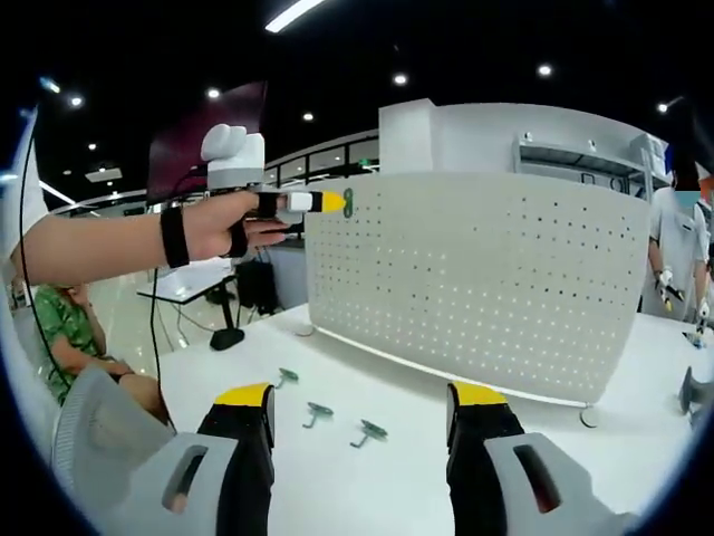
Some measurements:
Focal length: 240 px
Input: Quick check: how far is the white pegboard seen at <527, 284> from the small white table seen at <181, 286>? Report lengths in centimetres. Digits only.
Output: 90.2
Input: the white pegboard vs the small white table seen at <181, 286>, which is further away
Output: small white table
